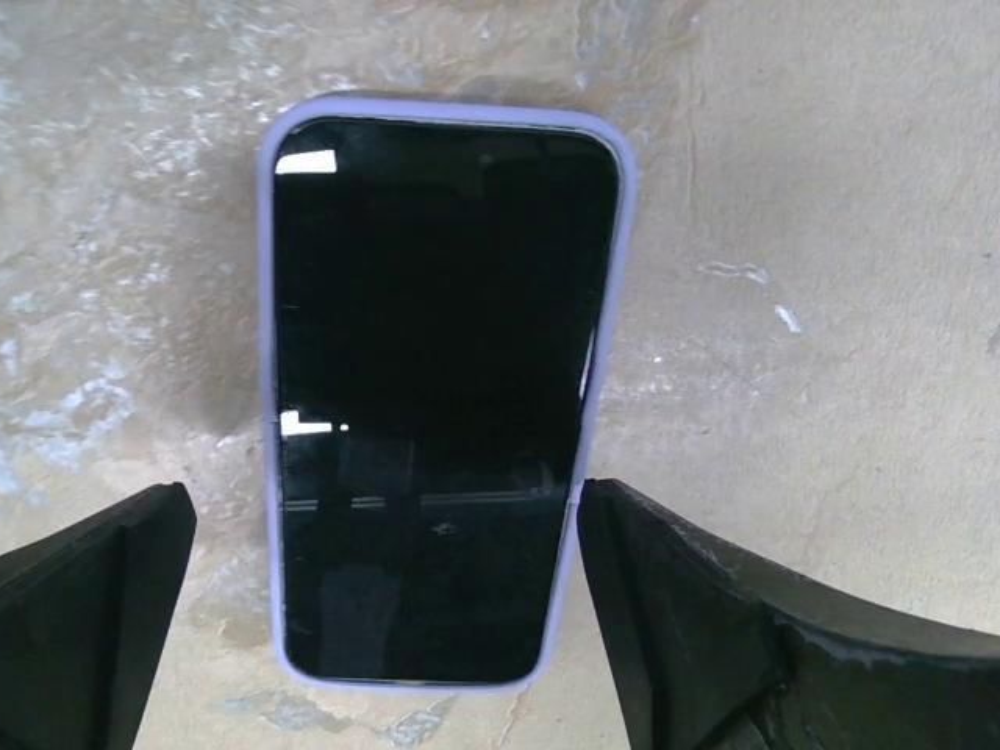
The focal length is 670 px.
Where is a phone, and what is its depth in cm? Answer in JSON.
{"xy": [447, 210], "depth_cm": 13.3}
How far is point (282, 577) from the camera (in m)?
0.169
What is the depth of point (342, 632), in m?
0.177
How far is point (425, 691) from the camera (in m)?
0.203
